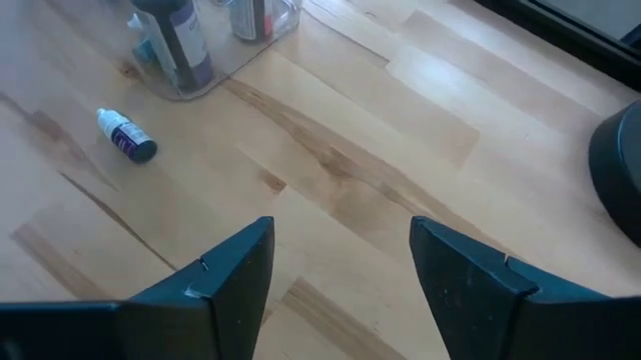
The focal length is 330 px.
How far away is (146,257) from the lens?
19.9cm

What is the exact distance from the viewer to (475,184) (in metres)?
0.245

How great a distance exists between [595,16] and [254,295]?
0.412 metres

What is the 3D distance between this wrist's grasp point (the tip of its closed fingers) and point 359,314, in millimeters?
113

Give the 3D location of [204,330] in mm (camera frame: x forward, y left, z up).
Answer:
(54, 19, -25)

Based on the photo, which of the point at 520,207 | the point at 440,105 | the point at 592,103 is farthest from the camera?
the point at 592,103

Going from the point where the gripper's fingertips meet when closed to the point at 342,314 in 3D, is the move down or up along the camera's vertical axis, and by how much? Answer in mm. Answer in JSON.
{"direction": "down", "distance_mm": 64}

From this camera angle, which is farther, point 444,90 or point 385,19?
point 385,19

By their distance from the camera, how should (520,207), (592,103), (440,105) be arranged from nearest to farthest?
(520,207)
(440,105)
(592,103)

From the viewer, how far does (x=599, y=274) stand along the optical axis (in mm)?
228

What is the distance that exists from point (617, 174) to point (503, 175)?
0.261 feet

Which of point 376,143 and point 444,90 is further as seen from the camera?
point 444,90

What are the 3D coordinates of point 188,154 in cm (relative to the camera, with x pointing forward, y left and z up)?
(22.9, 9.2, 1.8)

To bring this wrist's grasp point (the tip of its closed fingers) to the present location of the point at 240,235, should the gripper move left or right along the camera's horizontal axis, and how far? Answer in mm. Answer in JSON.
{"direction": "left", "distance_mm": 32}

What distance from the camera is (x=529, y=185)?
24.9 cm

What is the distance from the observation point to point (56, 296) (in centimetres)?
18.6

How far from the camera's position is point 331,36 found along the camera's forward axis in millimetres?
287

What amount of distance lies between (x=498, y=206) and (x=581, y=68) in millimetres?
183

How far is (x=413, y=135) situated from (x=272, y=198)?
120 millimetres

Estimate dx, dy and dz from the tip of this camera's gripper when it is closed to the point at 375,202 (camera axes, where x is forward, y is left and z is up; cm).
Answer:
(12.1, -2.8, 0.2)

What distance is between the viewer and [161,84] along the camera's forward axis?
9.81 inches

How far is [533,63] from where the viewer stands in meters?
0.302

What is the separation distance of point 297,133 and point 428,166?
3.98 inches

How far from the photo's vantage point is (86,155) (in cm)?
22.0

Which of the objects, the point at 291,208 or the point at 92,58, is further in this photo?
the point at 92,58

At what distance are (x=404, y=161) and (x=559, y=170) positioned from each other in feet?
0.421

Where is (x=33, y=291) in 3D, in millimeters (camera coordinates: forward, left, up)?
(186, 164, -64)
